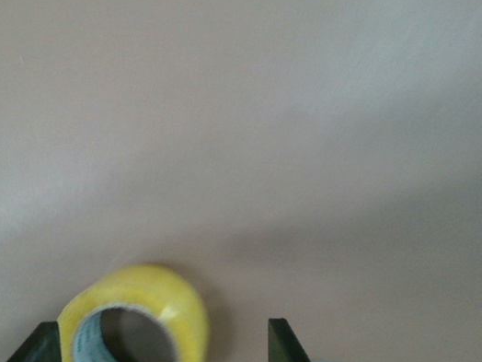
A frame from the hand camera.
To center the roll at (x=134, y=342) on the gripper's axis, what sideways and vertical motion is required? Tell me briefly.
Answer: It's 3.4 centimetres to the left and 7.6 centimetres down.
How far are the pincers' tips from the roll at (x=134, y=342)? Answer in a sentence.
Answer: The separation between the fingertips and the roll at (x=134, y=342) measures 14.9 centimetres.
